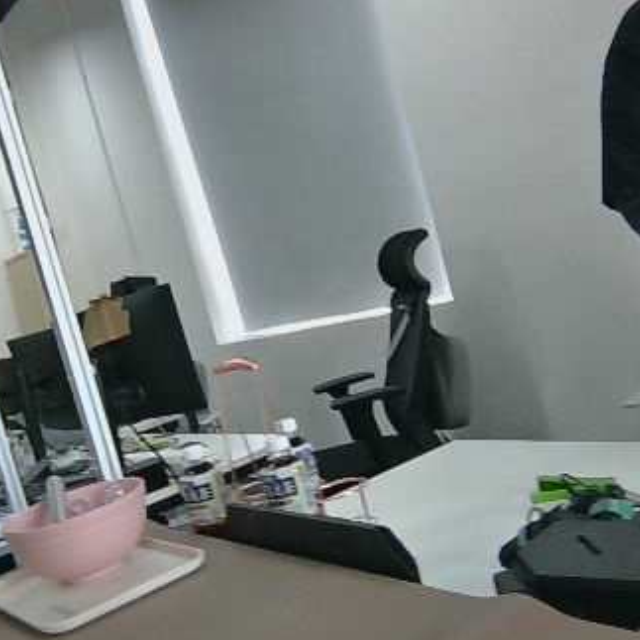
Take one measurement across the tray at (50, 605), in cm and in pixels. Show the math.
Physical size ≈ 26.8 cm
Edge pixels: (5, 610), (201, 560)
Size in pixels = sqrt((201 - 5)^2 + (610 - 560)^2) = 202 px
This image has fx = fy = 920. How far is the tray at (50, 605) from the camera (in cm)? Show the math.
Distance from the camera = focal length * physical size / size in pixels = 920 * 26.8 / 202 = 122.1 cm
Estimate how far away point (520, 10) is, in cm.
288.4
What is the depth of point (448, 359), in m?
3.055
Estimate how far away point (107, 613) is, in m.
1.064
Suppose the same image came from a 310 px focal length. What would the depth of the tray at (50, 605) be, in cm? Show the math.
Distance from the camera = focal length * physical size / size in pixels = 310 * 26.8 / 202 = 41.1 cm
